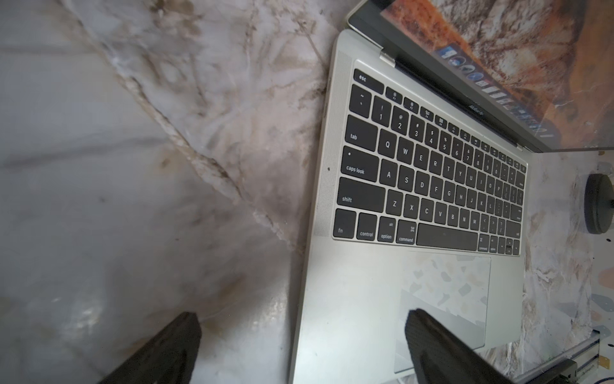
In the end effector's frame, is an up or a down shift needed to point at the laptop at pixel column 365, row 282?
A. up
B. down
B
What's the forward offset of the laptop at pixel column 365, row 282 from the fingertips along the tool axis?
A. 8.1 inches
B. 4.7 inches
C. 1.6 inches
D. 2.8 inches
C
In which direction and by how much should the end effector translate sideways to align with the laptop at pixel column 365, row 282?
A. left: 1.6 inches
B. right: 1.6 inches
B
